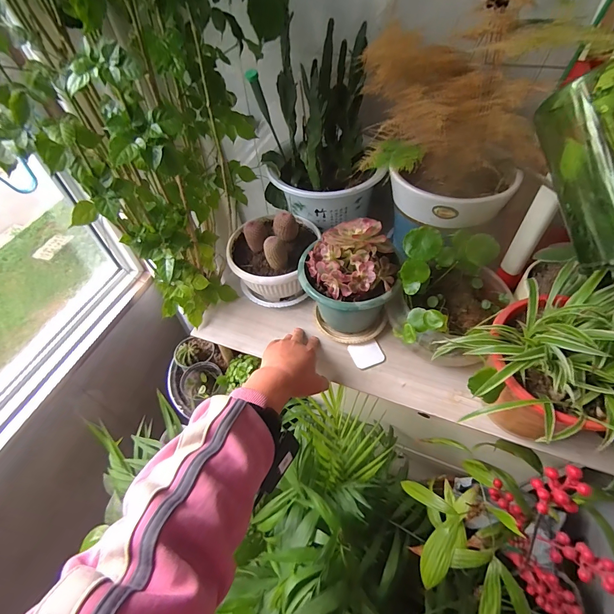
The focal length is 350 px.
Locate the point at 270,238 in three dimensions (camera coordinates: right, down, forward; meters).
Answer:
(-0.059, -0.111, 0.567)

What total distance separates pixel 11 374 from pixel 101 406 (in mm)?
272

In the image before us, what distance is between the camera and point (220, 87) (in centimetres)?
51.6

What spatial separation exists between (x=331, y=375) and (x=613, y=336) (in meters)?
0.364

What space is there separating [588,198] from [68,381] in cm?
109.2

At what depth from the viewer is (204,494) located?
269 millimetres

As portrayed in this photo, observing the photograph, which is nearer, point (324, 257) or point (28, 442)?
point (324, 257)

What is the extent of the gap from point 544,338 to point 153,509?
0.407m

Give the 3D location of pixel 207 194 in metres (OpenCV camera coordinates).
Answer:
(-0.179, -0.202, 0.628)

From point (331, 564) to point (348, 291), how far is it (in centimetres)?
40.3

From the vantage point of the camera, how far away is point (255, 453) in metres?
0.324

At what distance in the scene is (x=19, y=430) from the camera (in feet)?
2.679

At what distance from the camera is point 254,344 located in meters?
0.612

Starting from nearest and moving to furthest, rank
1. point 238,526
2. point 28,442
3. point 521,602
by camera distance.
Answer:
point 238,526, point 521,602, point 28,442

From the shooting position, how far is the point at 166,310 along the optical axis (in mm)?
610

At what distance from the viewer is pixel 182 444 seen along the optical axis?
30.6cm

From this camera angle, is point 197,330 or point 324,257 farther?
point 197,330

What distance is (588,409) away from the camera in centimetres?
37.6

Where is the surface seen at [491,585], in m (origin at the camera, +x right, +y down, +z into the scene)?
(0.218, 0.329, 0.411)

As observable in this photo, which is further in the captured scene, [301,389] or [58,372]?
[58,372]

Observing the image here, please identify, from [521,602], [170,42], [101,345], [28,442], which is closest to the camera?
[521,602]

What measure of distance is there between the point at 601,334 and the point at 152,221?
0.550 meters

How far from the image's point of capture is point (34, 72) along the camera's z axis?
1.424 ft
